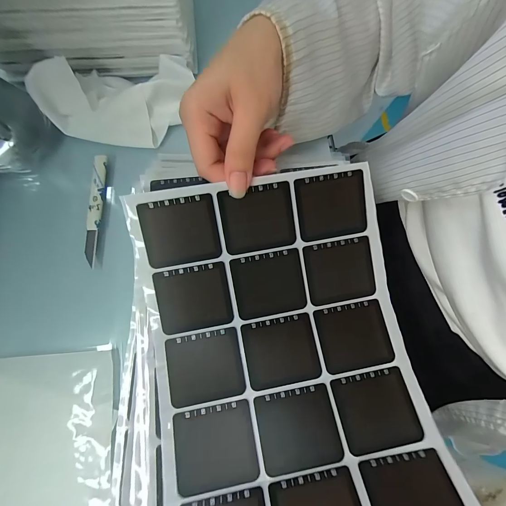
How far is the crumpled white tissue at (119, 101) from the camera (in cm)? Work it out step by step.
Edges: (24, 84), (193, 80)
True size across the line of sight ~ 15.9 cm
Size in pixels = sqrt((193 - 24)**2 + (84 - 80)**2) = 169 px
Focal length ~ 290 px
Distance from the camera = focal length * true size / size in pixels = 290 * 15.9 / 169 = 27.3 cm
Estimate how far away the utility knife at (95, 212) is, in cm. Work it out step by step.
Edges: (101, 154), (90, 267)
True size across the line of sight ~ 10.2 cm
Size in pixels = sqrt((101 - 90)**2 + (267 - 154)**2) = 114 px
Distance from the camera = focal length * true size / size in pixels = 290 * 10.2 / 114 = 25.9 cm
